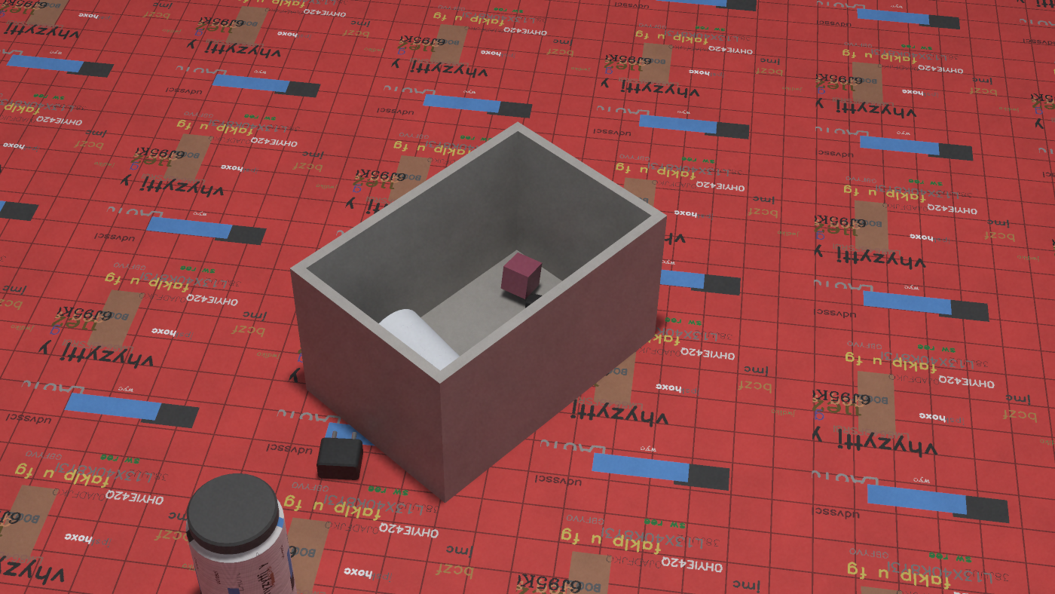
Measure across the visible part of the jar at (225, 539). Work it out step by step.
True span ≈ 7.9 cm
Opposite edges: (189, 546), (285, 529)
Apparent span = √((285 - 189)² + (546 - 529)²) = 97 px
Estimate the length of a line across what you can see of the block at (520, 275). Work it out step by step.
True span ≈ 4.2 cm
Opposite edges: (513, 293), (529, 257)
Apparent span = √((529 - 513)² + (293 - 257)²) = 39 px
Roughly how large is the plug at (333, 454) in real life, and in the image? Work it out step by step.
True span ≈ 4.1 cm
Opposite edges: (318, 453), (361, 456)
Apparent span = √((361 - 318)² + (456 - 453)²) = 43 px
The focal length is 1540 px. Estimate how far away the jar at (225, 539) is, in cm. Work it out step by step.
Distance = focal length × true span / apparent span = 1540 × 7.9 / 97 = 125.4 cm
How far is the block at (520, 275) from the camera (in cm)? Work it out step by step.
Distance = focal length × true span / apparent span = 1540 × 4.2 / 39 = 165.8 cm
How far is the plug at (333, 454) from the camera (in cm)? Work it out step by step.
Distance = focal length × true span / apparent span = 1540 × 4.1 / 43 = 146.8 cm
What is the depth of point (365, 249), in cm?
147.3
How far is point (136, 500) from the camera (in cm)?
144.2
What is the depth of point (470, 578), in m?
1.386
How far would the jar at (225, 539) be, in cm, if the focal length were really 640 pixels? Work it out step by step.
Distance = focal length × true span / apparent span = 640 × 7.9 / 97 = 52.1 cm
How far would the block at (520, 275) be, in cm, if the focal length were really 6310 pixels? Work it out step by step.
Distance = focal length × true span / apparent span = 6310 × 4.2 / 39 = 679.5 cm
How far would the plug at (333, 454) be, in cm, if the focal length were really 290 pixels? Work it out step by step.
Distance = focal length × true span / apparent span = 290 × 4.1 / 43 = 27.7 cm
